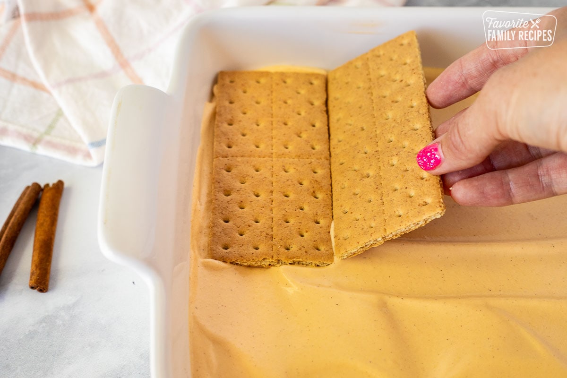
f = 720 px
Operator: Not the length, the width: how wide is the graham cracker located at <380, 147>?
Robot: 2 inches
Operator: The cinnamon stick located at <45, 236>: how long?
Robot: 3 inches
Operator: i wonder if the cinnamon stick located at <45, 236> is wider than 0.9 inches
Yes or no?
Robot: no
